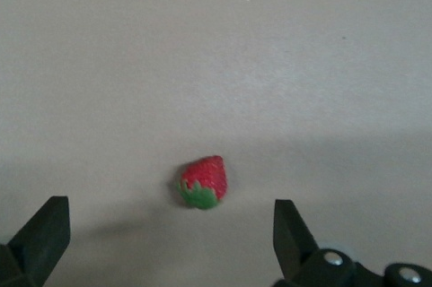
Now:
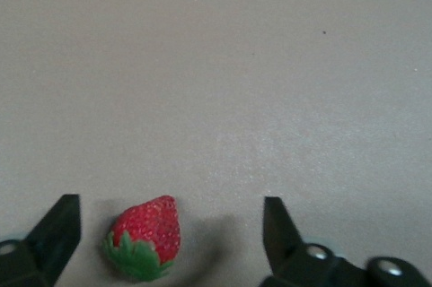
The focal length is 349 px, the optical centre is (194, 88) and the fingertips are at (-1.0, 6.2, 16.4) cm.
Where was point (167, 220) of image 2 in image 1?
[221, 173]
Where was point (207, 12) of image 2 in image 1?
[256, 12]
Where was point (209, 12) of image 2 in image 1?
[257, 12]
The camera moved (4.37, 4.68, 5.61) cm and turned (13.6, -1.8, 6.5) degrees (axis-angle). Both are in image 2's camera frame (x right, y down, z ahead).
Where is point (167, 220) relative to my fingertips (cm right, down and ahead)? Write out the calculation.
Match in image 1: (221, 173)
Lens distortion: small
With the camera's turn undone = (221, 173) rotated by (-13.6, 1.8, -6.5) degrees = (250, 264)
Parallax in x = 250 - 167 = 83 px
Pixels from centre = 250 - 194 = 56 px
Depth = (focal length * move right - pixels from centre * move ahead) / parallax = (349 * 4.37 - 56 * 5.61) / 83 = (1525.13 - 314.16) / 83 = 1210.97 / 83 = 14.6 cm
Right of the camera = (x - centre x) * depth / focal length = (167 - 194) * 14.6 / 349 = -1.1 cm
Down from the camera = (y - centre y) * depth / focal length = (220 - 88) * 14.6 / 349 = 5.5 cm
From the fingertips = (right, down, depth) - fingertips = (-1.1, 5.5, 14.6) - (-1.0, 6.2, 16.4) = (-0.1, -0.7, -1.8) cm
Would the fingertips close on that exact spot? yes
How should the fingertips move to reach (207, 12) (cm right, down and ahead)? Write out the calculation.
Match in image 1: (256, 12)
Lens distortion: small
With the camera's turn undone = (256, 12) rotated by (-13.6, 1.8, -6.5) degrees = (262, 89)
Parallax in y = 89 - 12 = 77 px
Pixels from centre = 89 - 88 = 1 px
Depth = (focal length * move down - pixels from centre * move ahead) / parallax = (349 * 4.68 - 1 * 5.61) / 77 = (1633.32 - 5.61) / 77 = 1627.71 / 77 = 21.1 cm
Right of the camera = (x - centre x) * depth / focal length = (207 - 194) * 21.1 / 349 = 0.8 cm
Down from the camera = (y - centre y) * depth / focal length = (12 - 88) * 21.1 / 349 = -4.6 cm
From the fingertips = (right, down, depth) - fingertips = (0.8, -4.6, 21.1) - (-1.0, 6.2, 16.4) = (1.8, -10.8, 4.7) cm
Would the fingertips close on that exact spot? no
